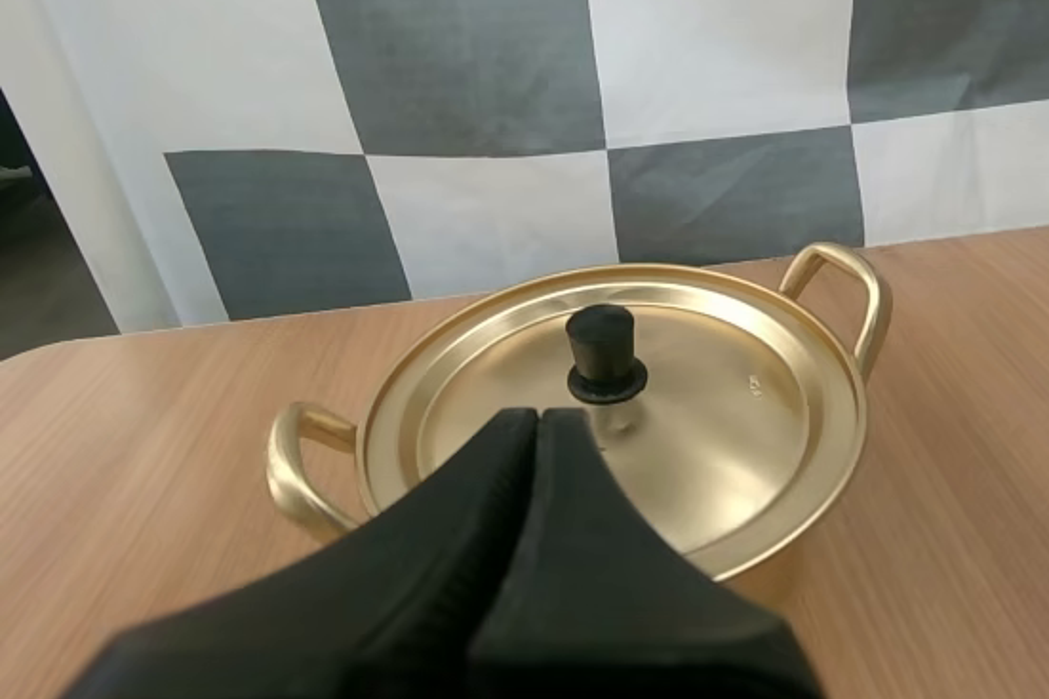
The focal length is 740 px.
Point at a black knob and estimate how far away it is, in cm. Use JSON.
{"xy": [606, 376], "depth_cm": 24.4}
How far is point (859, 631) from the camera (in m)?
0.245
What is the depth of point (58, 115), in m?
0.467
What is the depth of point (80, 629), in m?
0.274
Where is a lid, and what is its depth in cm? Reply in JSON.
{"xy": [730, 423], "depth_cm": 24.2}
